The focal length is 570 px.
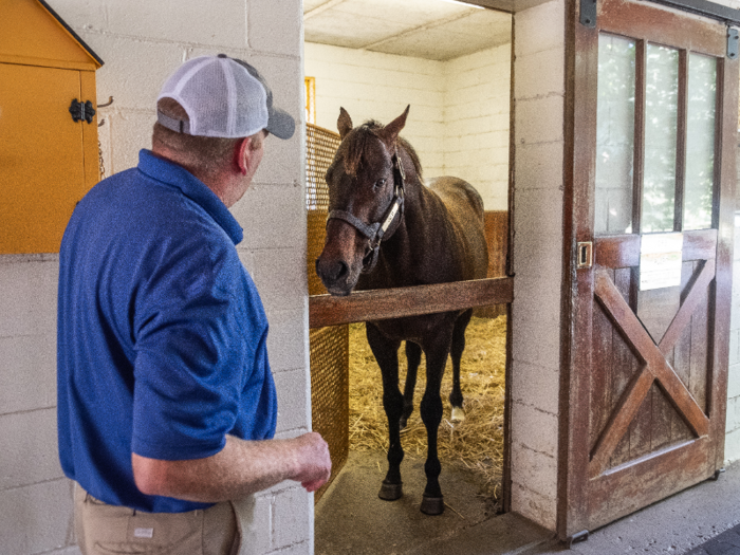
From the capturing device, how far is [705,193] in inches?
113

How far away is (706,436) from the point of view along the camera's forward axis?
295 centimetres

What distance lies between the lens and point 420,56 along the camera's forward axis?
8031mm

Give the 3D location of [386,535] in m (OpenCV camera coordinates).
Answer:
(0.07, 1.13, 2.51)

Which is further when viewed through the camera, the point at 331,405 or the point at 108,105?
the point at 331,405

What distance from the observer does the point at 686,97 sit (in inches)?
105

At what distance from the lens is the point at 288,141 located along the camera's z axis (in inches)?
67.2

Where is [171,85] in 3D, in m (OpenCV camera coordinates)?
(-0.32, -0.31, 0.92)

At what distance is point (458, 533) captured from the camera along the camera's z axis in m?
2.51

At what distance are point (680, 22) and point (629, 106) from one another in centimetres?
47

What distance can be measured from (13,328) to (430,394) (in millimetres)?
1904

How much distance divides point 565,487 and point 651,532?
1.60ft

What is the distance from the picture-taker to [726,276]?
296 centimetres

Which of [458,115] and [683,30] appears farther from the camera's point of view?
[458,115]

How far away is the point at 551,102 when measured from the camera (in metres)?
2.34

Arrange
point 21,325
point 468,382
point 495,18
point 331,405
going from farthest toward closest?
point 495,18, point 468,382, point 331,405, point 21,325

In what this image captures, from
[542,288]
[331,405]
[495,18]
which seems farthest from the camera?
[495,18]

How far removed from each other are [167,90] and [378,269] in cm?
193

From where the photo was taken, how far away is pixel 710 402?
2957 millimetres

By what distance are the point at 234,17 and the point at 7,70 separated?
1.99 feet

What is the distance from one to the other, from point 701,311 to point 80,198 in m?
2.84

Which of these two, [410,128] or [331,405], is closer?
[331,405]

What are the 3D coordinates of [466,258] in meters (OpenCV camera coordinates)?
(0.54, -0.11, 3.18)
